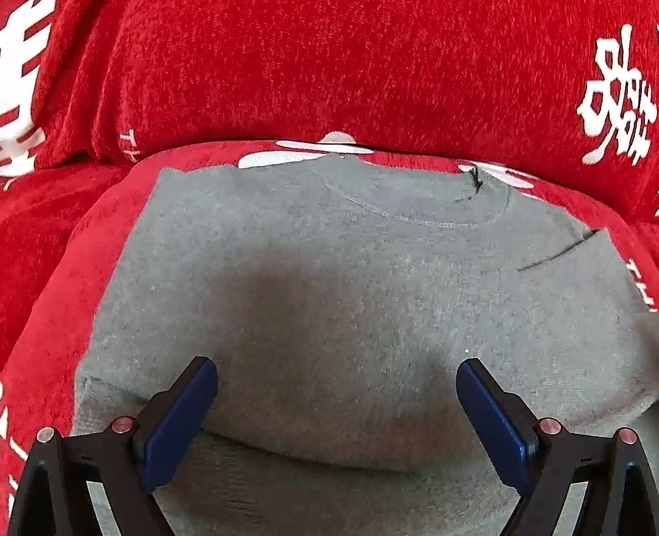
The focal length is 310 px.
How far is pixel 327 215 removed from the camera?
0.208 metres

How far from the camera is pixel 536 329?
0.486ft

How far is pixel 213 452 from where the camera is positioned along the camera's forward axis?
99 mm

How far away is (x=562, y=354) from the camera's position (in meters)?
0.136

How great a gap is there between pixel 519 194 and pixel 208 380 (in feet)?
0.956

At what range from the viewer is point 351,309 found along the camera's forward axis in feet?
0.510

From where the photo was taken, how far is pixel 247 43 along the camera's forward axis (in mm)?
208

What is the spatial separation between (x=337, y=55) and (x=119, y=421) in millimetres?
277

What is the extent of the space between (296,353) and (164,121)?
28.2 centimetres

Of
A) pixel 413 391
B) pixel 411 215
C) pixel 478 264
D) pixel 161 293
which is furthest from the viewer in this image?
pixel 411 215

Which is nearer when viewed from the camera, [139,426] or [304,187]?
[139,426]

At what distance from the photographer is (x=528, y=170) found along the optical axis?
30.7 cm

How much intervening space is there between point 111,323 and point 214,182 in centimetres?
13.4

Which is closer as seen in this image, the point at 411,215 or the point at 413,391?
the point at 413,391

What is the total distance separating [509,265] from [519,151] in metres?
0.178

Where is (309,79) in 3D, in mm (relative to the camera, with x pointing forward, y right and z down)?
(236, -18, -165)

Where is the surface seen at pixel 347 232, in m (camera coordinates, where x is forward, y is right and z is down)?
(0.199, 0.012, -0.023)

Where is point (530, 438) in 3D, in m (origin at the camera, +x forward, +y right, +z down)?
(0.060, 0.053, 0.045)

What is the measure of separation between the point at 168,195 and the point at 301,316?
138 millimetres

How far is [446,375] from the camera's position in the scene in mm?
127

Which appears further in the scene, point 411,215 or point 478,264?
point 411,215

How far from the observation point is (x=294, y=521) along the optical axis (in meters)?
0.087

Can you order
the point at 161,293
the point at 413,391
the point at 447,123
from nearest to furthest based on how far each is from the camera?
the point at 413,391 < the point at 161,293 < the point at 447,123
